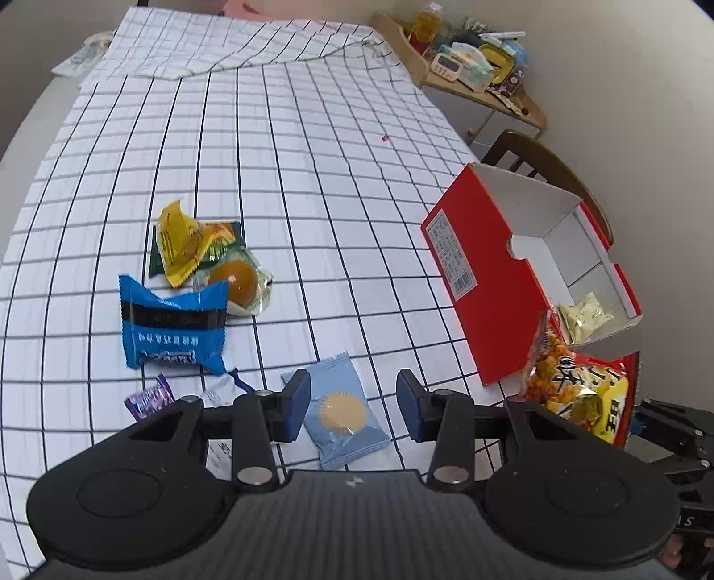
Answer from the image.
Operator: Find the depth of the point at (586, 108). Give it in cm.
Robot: ~76.8 cm
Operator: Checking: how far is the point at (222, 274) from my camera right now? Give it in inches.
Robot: ~9.5 in
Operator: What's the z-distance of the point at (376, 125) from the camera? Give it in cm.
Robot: ~49.4 cm
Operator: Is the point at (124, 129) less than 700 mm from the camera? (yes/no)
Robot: yes
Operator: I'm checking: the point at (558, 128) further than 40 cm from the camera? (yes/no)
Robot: yes
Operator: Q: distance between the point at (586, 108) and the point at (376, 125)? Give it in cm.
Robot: ~85.1 cm
